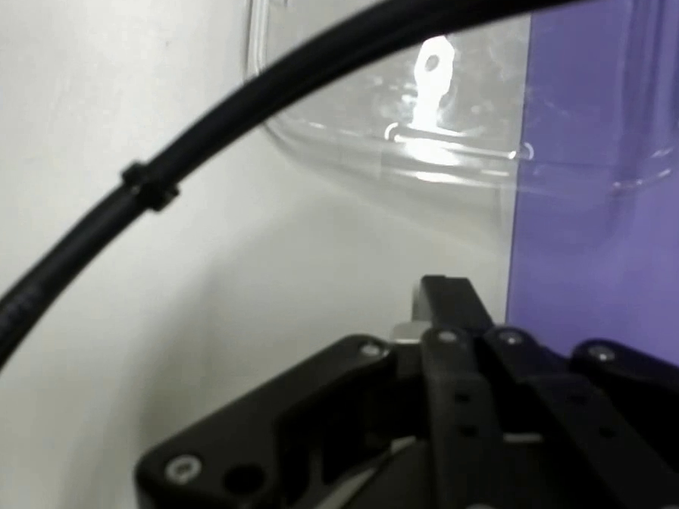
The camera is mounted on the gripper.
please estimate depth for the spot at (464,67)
186 mm
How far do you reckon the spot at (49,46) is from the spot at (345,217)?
98 mm
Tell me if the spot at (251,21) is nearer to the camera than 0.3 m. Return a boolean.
true
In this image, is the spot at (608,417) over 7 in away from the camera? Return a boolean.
false
